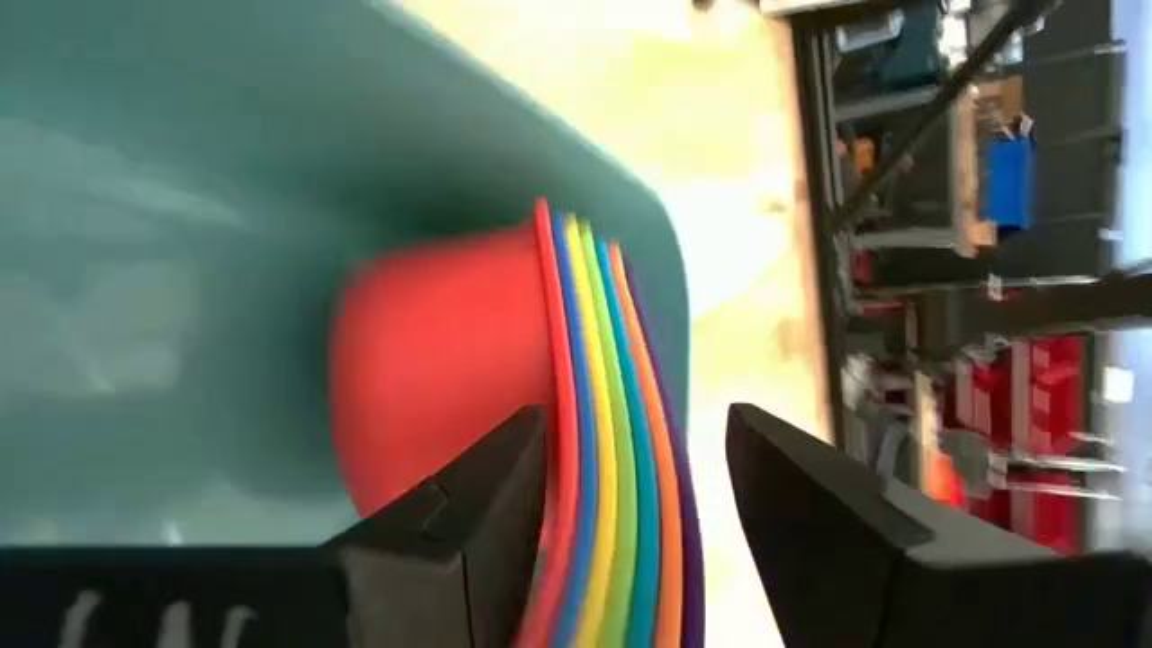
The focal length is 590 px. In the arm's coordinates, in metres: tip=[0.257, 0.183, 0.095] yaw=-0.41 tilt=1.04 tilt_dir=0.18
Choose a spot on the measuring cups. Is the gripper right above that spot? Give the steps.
Measuring cups: at (594, 452)
Where the gripper would land: (629, 426)
Offset right in the image ~ -0.007 m
Offset up in the image ~ -0.004 m
Image right, in the arm's axes = (cos(yaw), sin(yaw)) = (cos(-0.41), sin(-0.41)) = (0.917, -0.399)
Image up, in the arm's axes = (-sin(yaw), cos(yaw)) = (0.399, 0.917)
Move = offset right * image right + offset up * image up = -0.007 * (0.917, -0.399) + (-0.004) * (0.399, 0.917) = (-0.008, -0.001) m
New position = tip + move = (0.257, 0.183) + (-0.008, -0.001) = (0.249, 0.182) m
Distance to move = sqrt((-0.008)**2 + (-0.001)**2) = 0.008 m
Lined up (within 0.02 m)? 0.008 < 0.02, so yes
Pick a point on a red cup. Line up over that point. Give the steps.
Red cup: at (434, 380)
Where the gripper would land: (629, 426)
Offset right in the image ~ -0.010 m
Offset up in the image ~ 0.009 m
Image right, in the arm's axes = (cos(yaw), sin(yaw)) = (cos(-0.41), sin(-0.41)) = (0.917, -0.399)
Image up, in the arm's axes = (-sin(yaw), cos(yaw)) = (0.399, 0.917)
Move = offset right * image right + offset up * image up = -0.010 * (0.917, -0.399) + 0.009 * (0.399, 0.917) = (-0.006, 0.012) m
New position = tip + move = (0.257, 0.183) + (-0.006, 0.012) = (0.251, 0.195) m
Distance to move = sqrt((-0.006)**2 + 0.012**2) = 0.013 m
Lined up to begin with (within 0.02 m)? 0.013 < 0.02, so yes
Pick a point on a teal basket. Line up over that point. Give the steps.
Teal basket: at (218, 200)
Where the gripper would land: (629, 426)
Offset right in the image ~ -0.034 m
Offset up in the image ~ 0.055 m
Image right, in the arm's axes = (cos(yaw), sin(yaw)) = (cos(-0.41), sin(-0.41)) = (0.917, -0.399)
Image up, in the arm's axes = (-sin(yaw), cos(yaw)) = (0.399, 0.917)
Move = offset right * image right + offset up * image up = -0.034 * (0.917, -0.399) + 0.055 * (0.399, 0.917) = (-0.009, 0.064) m
New position = tip + move = (0.257, 0.183) + (-0.009, 0.064) = (0.248, 0.247) m
Distance to move = sqrt((-0.009)**2 + 0.064**2) = 0.065 m
Lined up to begin with (within 0.02 m)? 0.065 >= 0.02, so no
